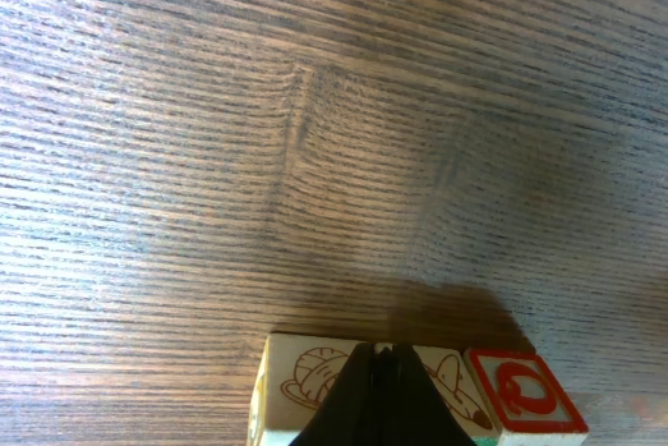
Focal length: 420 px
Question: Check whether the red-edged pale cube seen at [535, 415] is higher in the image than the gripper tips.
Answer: No.

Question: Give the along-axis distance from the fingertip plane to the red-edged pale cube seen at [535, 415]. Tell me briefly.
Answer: Something like 7 millimetres.

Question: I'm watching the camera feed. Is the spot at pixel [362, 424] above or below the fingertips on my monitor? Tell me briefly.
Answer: The spot at pixel [362, 424] appears below the fingertips in the picture.

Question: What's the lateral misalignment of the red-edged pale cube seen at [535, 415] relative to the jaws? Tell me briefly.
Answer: About 41 millimetres right, I think.

